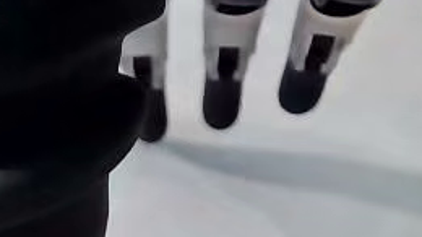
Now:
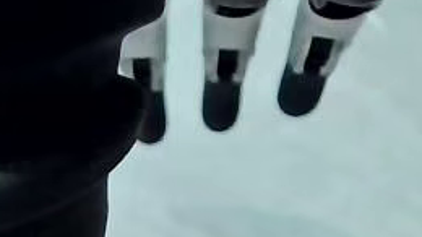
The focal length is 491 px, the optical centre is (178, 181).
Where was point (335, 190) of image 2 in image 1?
out of view
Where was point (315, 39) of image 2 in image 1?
on the gripper
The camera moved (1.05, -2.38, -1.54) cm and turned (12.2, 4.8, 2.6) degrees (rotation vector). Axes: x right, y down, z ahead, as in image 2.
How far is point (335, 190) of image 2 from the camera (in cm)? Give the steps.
Match in image 1: out of view, so can't triangulate
Depth by eye ≈ 24.6 cm
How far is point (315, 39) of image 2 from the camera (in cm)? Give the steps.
Match in image 1: it moves with the camera, so can't triangulate
Depth by eye ≈ 12.1 cm
